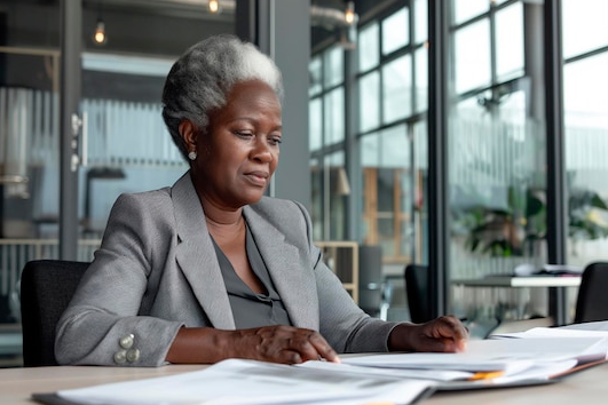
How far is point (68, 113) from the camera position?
5.21m

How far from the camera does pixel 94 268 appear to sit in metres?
1.72

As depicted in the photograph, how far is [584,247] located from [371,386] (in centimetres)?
439

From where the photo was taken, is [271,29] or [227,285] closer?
[227,285]

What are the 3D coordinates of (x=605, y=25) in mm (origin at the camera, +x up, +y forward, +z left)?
(964, 4843, -1641)

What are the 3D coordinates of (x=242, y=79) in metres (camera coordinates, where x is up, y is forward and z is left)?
(0.28, 2.05, 0.14)

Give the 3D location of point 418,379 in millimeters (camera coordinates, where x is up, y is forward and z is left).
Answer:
(-185, 935, -120)

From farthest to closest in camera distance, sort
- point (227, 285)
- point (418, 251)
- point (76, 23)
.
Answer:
point (418, 251) → point (76, 23) → point (227, 285)

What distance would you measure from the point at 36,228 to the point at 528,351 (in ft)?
15.5

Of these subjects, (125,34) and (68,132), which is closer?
(68,132)

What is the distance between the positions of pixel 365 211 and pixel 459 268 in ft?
2.95

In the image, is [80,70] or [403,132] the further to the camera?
[403,132]

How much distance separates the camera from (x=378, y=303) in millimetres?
6277

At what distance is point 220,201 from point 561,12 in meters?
3.71

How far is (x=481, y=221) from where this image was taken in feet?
19.0

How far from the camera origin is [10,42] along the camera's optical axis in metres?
5.55

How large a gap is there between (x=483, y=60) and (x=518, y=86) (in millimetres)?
349

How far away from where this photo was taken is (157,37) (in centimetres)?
631

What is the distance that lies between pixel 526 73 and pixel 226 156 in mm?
3749

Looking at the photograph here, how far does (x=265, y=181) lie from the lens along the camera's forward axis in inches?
81.2

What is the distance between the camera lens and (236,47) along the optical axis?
208cm

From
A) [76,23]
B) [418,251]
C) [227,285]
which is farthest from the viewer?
[418,251]

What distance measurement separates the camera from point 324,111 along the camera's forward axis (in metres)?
6.65
